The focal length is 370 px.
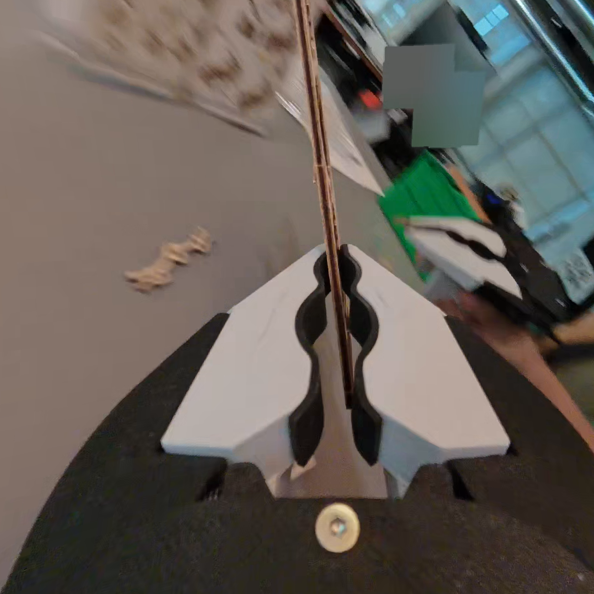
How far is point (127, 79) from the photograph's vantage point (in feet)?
0.747

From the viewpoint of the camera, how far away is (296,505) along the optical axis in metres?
0.055

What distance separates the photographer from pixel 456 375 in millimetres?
75

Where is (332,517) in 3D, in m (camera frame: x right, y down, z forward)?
(0.006, 0.031, 0.054)

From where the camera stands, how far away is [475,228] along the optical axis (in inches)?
10.84

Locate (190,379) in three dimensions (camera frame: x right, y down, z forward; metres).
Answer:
(-0.021, 0.017, 0.081)

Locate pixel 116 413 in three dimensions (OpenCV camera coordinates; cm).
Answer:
(-3.3, 2.2, 7.6)

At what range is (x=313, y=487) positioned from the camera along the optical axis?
0.619 ft

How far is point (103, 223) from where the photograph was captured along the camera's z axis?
17.7 centimetres

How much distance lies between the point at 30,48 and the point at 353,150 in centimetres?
48.3

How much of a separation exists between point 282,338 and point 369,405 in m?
0.027

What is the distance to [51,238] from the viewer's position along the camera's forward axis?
0.514 ft

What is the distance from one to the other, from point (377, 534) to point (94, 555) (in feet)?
0.128

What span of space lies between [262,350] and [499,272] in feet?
0.793

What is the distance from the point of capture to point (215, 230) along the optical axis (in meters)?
0.232

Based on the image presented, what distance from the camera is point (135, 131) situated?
0.730 feet

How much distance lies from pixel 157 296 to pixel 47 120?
9.5 cm
